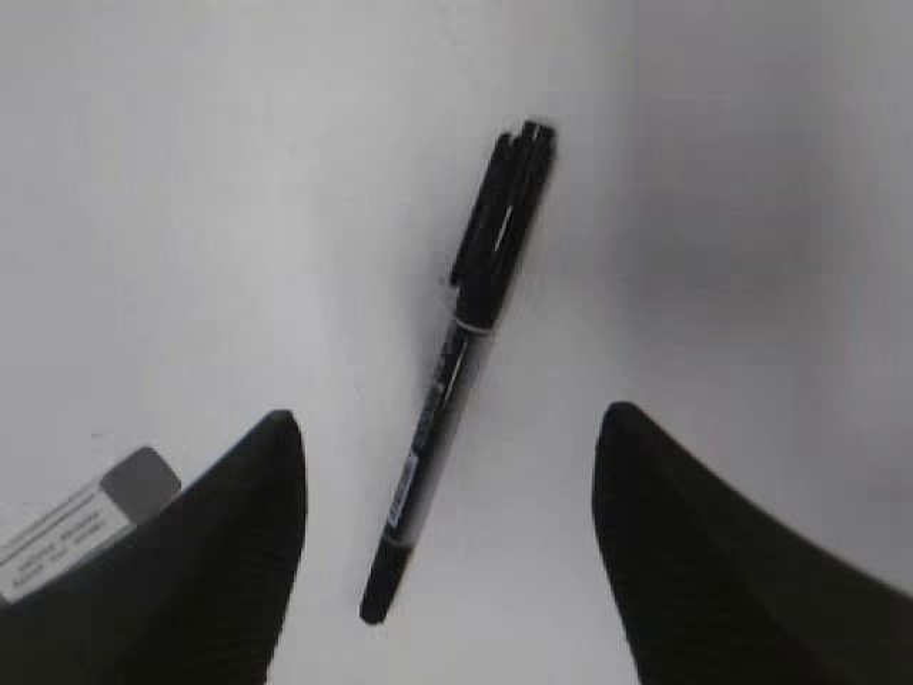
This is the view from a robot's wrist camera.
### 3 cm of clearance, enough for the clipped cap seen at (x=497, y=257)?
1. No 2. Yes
2

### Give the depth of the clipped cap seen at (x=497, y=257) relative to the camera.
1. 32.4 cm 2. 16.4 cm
2

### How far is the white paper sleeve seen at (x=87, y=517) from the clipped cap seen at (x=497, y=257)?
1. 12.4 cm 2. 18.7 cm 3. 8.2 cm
1

